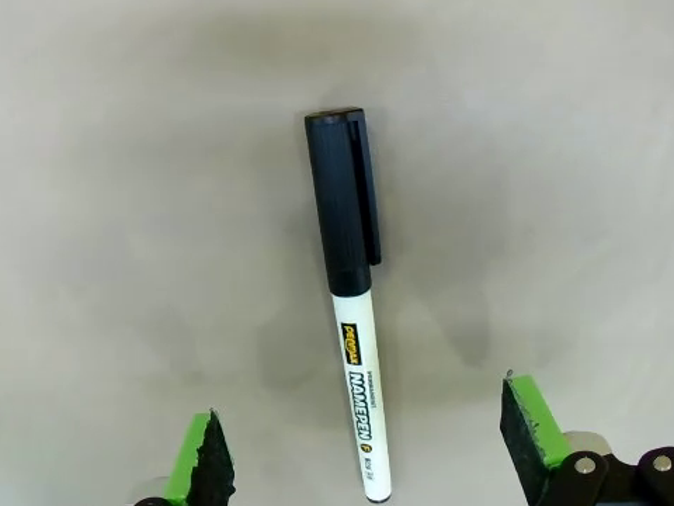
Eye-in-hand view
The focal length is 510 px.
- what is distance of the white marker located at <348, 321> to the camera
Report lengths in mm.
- 147mm
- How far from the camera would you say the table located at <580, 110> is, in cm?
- 13.2cm
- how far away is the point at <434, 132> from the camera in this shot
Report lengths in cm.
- 13.7cm
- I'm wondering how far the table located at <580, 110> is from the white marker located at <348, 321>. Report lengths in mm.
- 92mm
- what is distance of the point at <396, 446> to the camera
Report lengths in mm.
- 176mm
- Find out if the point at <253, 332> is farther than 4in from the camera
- yes
